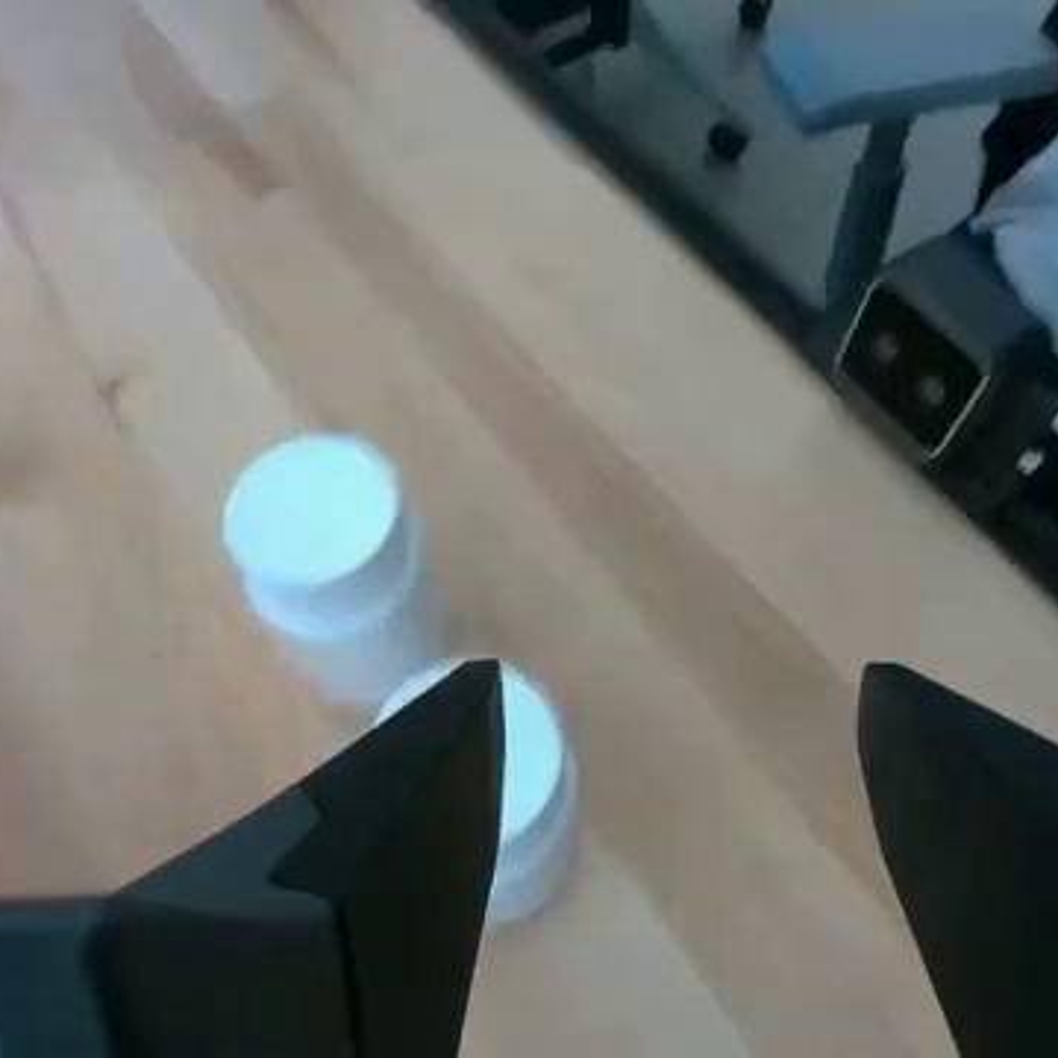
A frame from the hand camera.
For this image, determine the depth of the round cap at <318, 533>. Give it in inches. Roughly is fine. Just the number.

7

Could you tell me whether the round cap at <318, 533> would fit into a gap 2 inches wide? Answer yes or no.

yes

